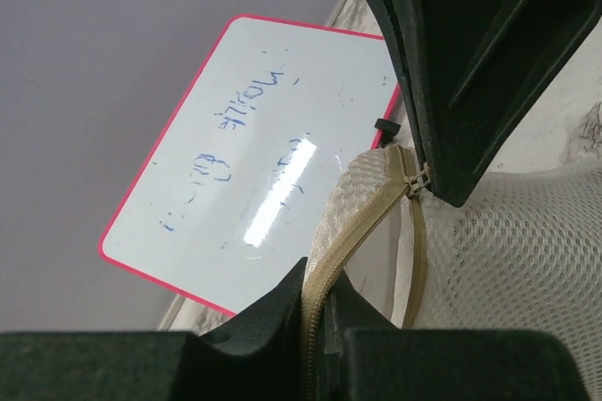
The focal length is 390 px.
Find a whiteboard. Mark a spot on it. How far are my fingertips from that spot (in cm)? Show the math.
Where the fingertips would meet: pixel (316, 265), depth ≈ 14.9 cm
Whiteboard: pixel (288, 96), depth ≈ 52.4 cm
Ahead = object depth - fingertip depth = 52.4 - 14.9 = 37.5 cm
Right of the fingertips ≈ -5.6 cm
Down from the fingertips ≈ -18.3 cm
Straight-line distance = √(ahead² + right² + down²) = √(37.5² + (-5.6)² + (-18.3)²) = 42.1 cm
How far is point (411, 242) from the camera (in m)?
0.169
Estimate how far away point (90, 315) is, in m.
0.597
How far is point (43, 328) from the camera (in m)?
0.556
